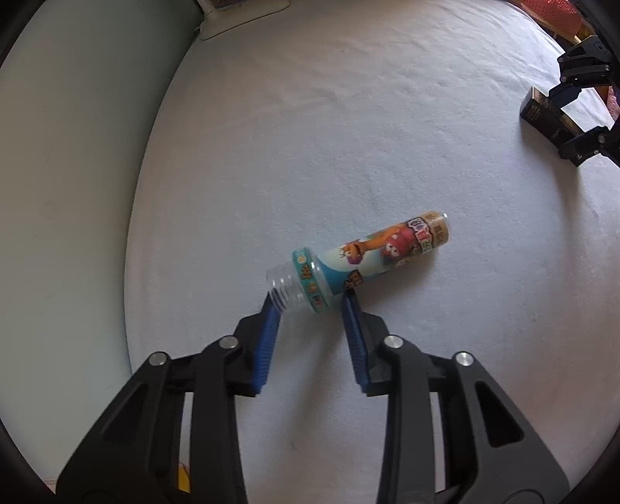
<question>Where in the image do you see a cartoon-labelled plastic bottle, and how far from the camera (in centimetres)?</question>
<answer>(364,259), 10 centimeters</answer>
